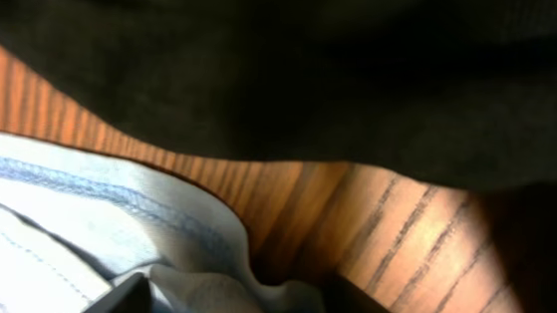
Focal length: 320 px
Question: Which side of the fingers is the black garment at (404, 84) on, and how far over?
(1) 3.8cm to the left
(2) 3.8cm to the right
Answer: 2

